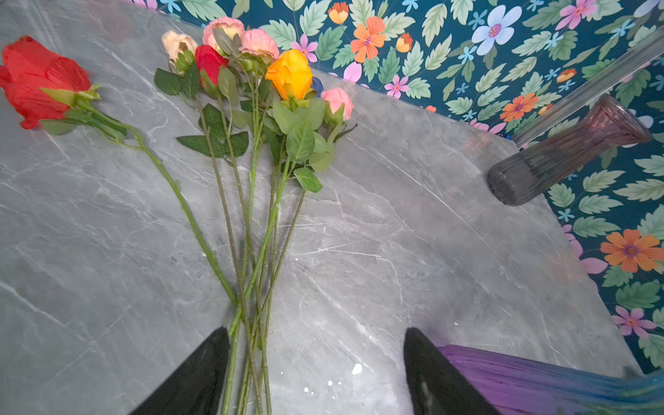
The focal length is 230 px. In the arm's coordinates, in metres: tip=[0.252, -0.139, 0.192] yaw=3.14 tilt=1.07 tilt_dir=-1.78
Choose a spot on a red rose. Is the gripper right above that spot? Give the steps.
Red rose: pixel (70, 78)
Where the gripper would land: (254, 359)
Error right in the image ≈ -0.240 m
Error up in the image ≈ 0.247 m
Image right, in the arm's axes = (cos(yaw), sin(yaw)) = (cos(3.14), sin(3.14)) = (-1.000, 0.002)
Image up, in the arm's axes = (-sin(yaw), cos(yaw)) = (-0.002, -1.000)
Move = error right × image right + error up × image up = -0.240 × (-1.000, 0.002) + 0.247 × (-0.002, -1.000) = (0.240, -0.247) m
Goal = tip + move = (0.252, -0.139) + (0.240, -0.247) = (0.492, -0.386) m
Length of the move = √(0.240² + (-0.247)²) = 0.344 m
Lined up (within 0.02 m)? 0.344 ≥ 0.02, so no
